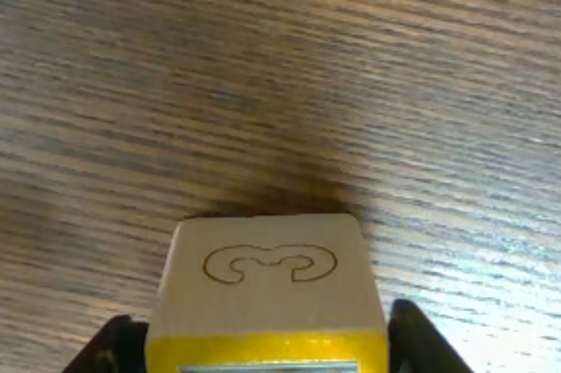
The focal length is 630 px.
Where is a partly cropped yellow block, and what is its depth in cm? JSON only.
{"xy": [268, 327], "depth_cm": 7.8}
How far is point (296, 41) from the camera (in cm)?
9.5
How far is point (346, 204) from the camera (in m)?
0.103
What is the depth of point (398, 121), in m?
0.098
